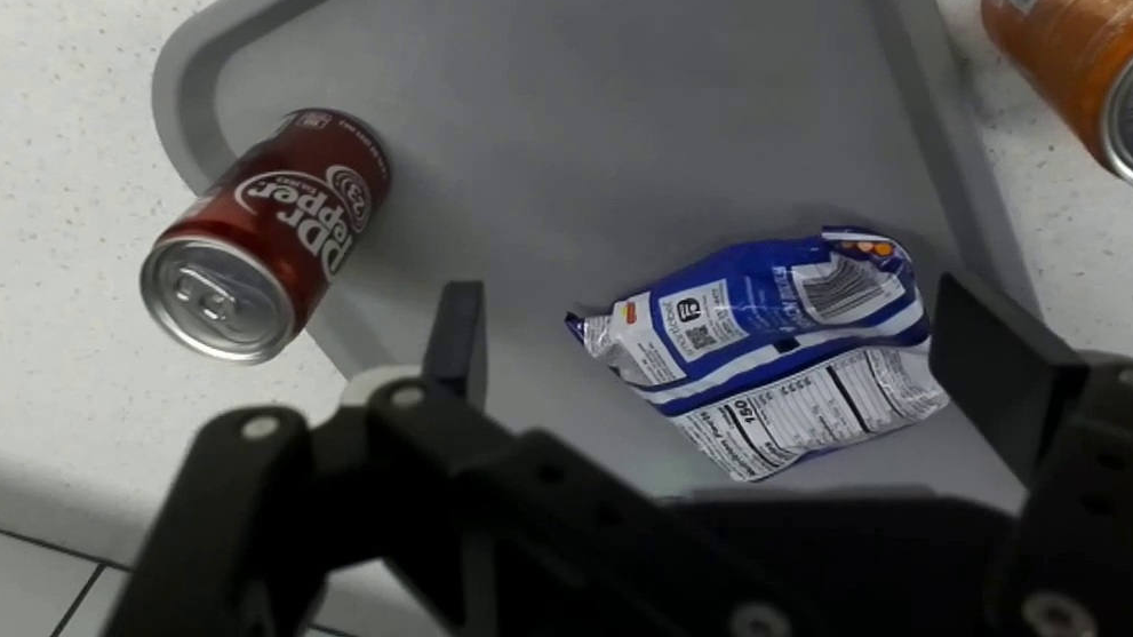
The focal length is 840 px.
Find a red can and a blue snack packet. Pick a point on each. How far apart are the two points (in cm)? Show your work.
Red can: pixel (248, 257), depth ≈ 26.9 cm
Blue snack packet: pixel (771, 341), depth ≈ 33.6 cm
Difference across the image ≈ 18.8 cm
Depth difference = 33.6 − 26.9 = 6.7 cm
Total distance = √(difference across the image² + depth difference²) = √(18.8² + 6.7²) = 20.0 cm
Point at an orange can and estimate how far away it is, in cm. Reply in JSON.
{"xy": [1126, 17], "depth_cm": 21.1}
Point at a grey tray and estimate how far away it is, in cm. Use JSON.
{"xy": [619, 23], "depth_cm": 31.2}
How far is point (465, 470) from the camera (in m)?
0.094
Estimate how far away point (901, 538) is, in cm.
9.1
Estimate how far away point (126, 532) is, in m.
0.532
